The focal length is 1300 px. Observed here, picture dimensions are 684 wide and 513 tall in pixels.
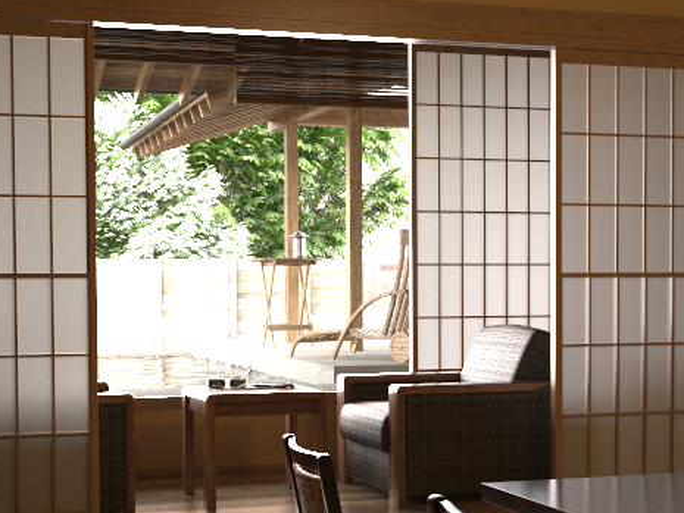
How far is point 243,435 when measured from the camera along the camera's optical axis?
6.72 m

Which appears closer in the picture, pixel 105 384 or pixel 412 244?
pixel 105 384

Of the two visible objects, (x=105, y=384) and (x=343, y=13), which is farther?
(x=105, y=384)

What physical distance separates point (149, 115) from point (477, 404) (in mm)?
12903

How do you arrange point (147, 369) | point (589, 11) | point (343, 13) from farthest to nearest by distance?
point (147, 369) > point (589, 11) > point (343, 13)

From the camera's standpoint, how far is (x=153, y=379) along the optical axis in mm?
8752

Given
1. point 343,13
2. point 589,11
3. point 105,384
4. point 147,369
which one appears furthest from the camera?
point 147,369

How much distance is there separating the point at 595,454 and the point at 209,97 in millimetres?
3359

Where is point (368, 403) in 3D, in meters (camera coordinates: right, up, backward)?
(0.12, -0.69, -6.08)

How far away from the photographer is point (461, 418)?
566 cm

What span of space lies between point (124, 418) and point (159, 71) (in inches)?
136

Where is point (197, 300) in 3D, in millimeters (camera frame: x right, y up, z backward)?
(-1424, -438, -12844)

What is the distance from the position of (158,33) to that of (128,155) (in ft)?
34.7

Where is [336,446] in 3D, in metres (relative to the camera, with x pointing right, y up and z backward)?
(-0.03, -1.01, -6.87)

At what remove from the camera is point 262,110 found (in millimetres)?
10278

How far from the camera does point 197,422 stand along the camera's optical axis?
6643 mm

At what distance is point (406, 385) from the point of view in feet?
18.4

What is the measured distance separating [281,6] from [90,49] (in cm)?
75

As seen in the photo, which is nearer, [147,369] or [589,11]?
[589,11]

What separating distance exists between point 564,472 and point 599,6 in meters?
3.51

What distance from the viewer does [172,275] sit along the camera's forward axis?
12774 mm

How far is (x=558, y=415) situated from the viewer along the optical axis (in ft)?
17.8

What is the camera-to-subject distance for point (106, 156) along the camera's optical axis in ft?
56.8
